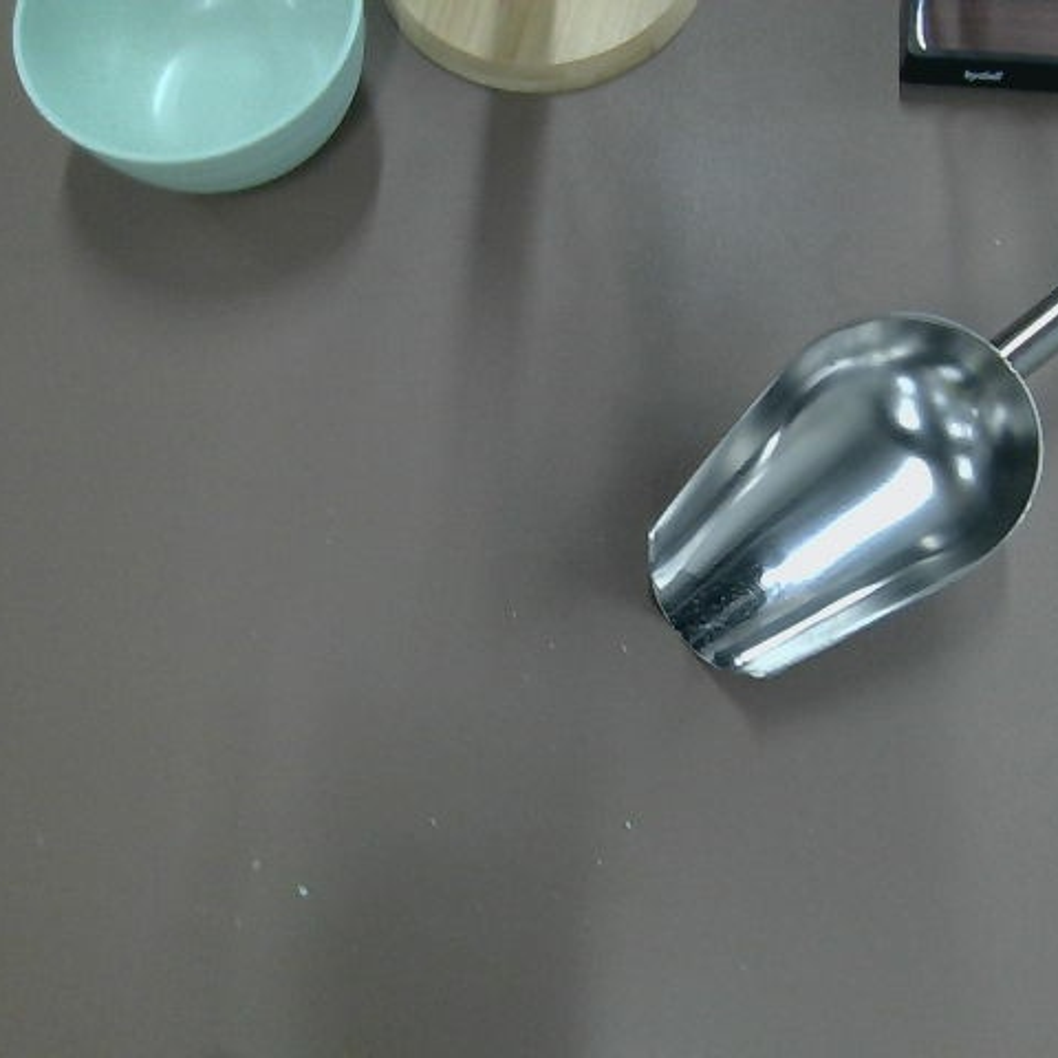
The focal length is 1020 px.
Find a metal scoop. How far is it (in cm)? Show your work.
Position in the image: (882, 463)
Endpoints: (891, 315), (1006, 536)
Apparent span = √((1006 - 891)² + (536 - 315)²) = 249 px
True span ≈ 8.9 cm
Distance = focal length · true span / apparent span = 1020 · 8.9 / 249 = 36.5 cm
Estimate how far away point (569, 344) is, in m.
0.414
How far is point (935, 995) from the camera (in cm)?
35.1
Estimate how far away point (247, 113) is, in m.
0.437
